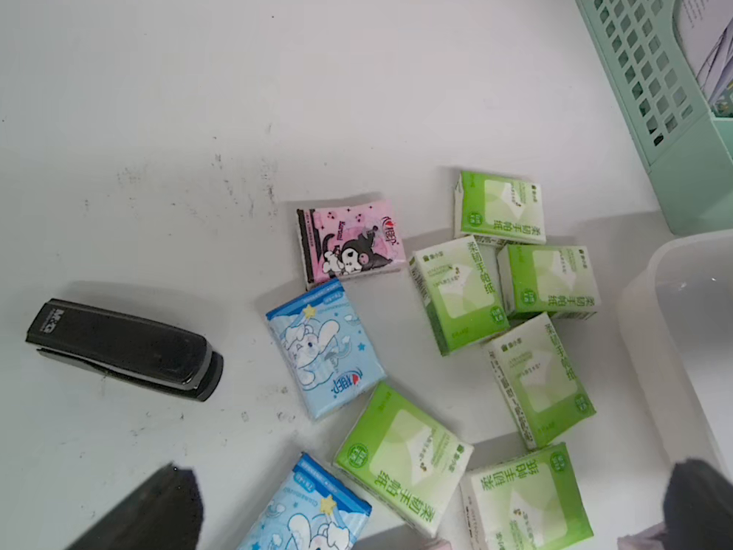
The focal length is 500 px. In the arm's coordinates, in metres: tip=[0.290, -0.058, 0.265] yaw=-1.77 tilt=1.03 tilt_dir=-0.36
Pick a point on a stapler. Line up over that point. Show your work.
Stapler: pixel (125, 349)
Spot straight below the gripper: (332, 508)
Offset right in the picture ≈ -0.126 m
Offset up in the picture ≈ 0.074 m
Picture right, in the arm's axes = (cos(yaw), sin(yaw)) = (cos(-1.77), sin(-1.77)) = (-0.198, -0.980)
Picture up, in the arm's axes = (-sin(yaw), cos(yaw)) = (0.980, -0.198)
Move = offset right * picture right + offset up * picture up = -0.126 * (-0.198, -0.980) + 0.074 * (0.980, -0.198) = (0.097, 0.109) m
New position = tip + move = (0.290, -0.058) + (0.097, 0.109) = (0.387, 0.051) m
Distance to move = sqrt(0.097^2 + 0.109^2) = 0.146 m
Lined up already (within 0.02 m)? 0.146 >= 0.02, so no
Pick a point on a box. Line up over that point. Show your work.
Box: pixel (637, 334)
Spot straight below the gripper: (332, 508)
Offset right in the picture ≈ 0.222 m
Offset up in the picture ≈ 0.110 m
Picture right, in the arm's axes = (cos(yaw), sin(yaw)) = (cos(-1.77), sin(-1.77)) = (-0.198, -0.980)
Picture up, in the arm's axes = (-sin(yaw), cos(yaw)) = (0.980, -0.198)
Move = offset right * picture right + offset up * picture up = 0.222 * (-0.198, -0.980) + 0.110 * (0.980, -0.198) = (0.064, -0.239) m
New position = tip + move = (0.290, -0.058) + (0.064, -0.239) = (0.354, -0.297) m
Distance to move = sqrt(0.064^2 + (-0.239)^2) = 0.247 m
Lined up already (within 0.02 m)? 0.247 >= 0.02, so no
